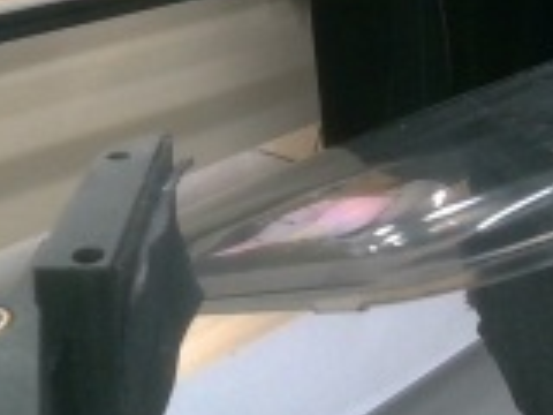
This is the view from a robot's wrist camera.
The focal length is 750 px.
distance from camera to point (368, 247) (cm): 9.0
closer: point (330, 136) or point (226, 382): point (226, 382)
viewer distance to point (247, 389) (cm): 32.1
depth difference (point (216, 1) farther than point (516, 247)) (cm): 150.8
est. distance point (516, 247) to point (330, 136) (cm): 137.4
